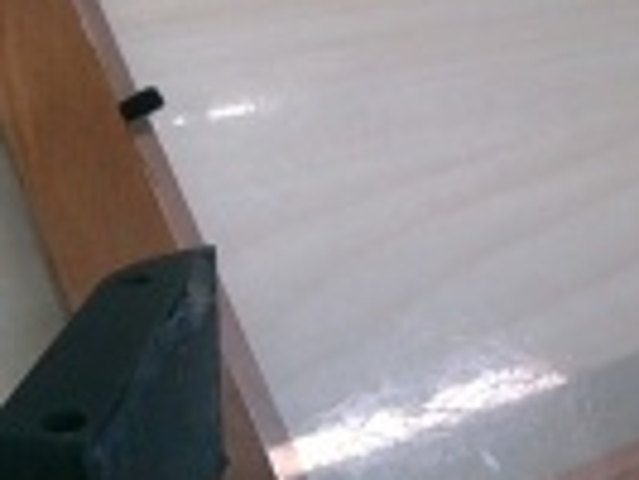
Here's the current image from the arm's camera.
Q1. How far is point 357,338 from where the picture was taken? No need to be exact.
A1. 19 centimetres

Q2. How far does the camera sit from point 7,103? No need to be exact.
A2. 16 centimetres

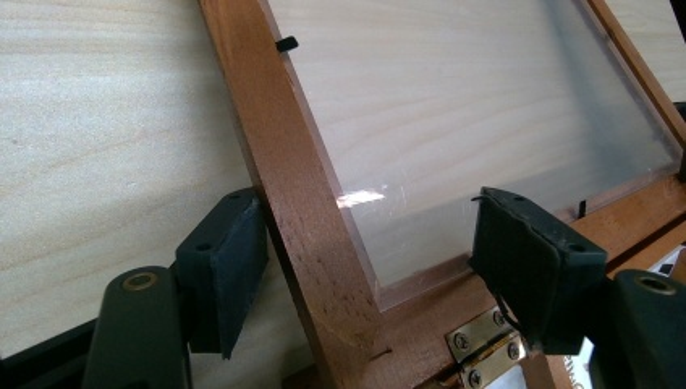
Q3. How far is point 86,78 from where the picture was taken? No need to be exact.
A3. 11 centimetres

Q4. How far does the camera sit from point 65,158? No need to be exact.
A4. 10 centimetres

